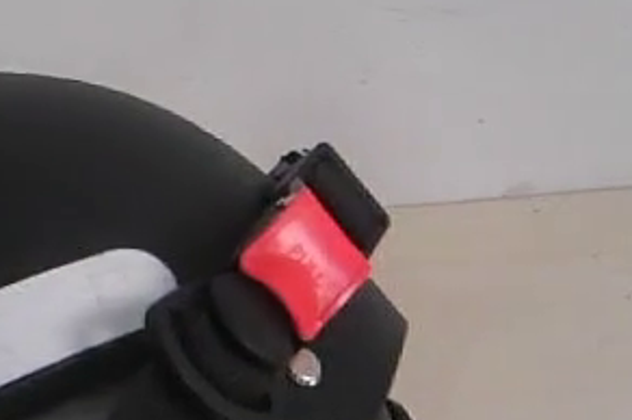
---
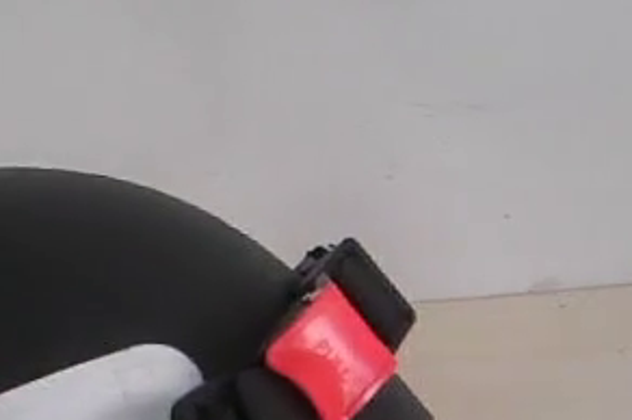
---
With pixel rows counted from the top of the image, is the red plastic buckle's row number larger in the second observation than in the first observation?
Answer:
yes
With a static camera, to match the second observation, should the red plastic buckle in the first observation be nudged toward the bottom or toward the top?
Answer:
toward the bottom
